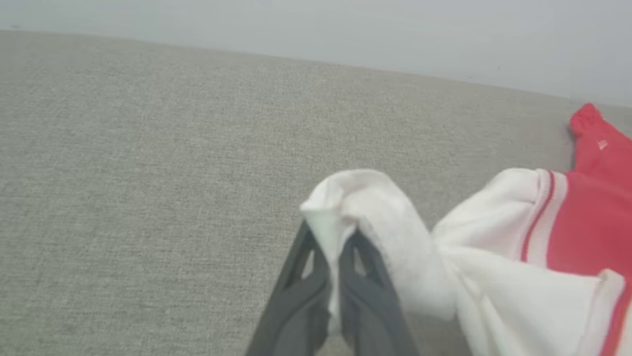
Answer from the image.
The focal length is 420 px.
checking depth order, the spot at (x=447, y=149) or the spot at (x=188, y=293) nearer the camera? The spot at (x=188, y=293).
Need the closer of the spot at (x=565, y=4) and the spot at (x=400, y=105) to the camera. The spot at (x=400, y=105).
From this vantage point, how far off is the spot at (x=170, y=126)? ~28.9 cm.
